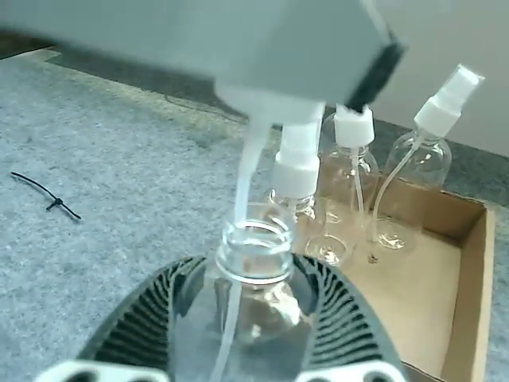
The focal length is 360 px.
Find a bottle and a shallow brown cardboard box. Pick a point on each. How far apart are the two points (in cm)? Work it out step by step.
Bottle: at (419, 158), depth ≈ 24.6 cm
Shallow brown cardboard box: at (428, 294), depth ≈ 26.0 cm
Offset in the image plane ≈ 9.7 cm
Depth offset = 26.0 - 24.6 = 1.4 cm
Straight-line distance = √(offset in the image plane² + depth offset²) = √(9.7² + 1.4²) = 9.8 cm
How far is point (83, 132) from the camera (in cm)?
41.7
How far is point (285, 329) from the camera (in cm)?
10.1
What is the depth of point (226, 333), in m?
0.101
